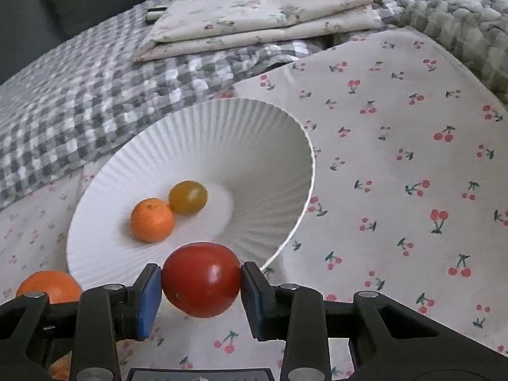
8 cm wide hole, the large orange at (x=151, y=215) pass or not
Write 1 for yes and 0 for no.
1
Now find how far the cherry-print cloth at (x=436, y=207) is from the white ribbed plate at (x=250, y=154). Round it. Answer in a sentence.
Going straight from the white ribbed plate at (x=250, y=154) to the cherry-print cloth at (x=436, y=207) covers 16 cm.
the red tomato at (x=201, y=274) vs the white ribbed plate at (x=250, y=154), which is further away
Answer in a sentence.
From the camera's viewpoint, the farther of the red tomato at (x=201, y=274) and the white ribbed plate at (x=250, y=154) is the white ribbed plate.
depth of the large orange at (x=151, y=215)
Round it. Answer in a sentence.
The large orange at (x=151, y=215) has a depth from the camera of 29 cm.
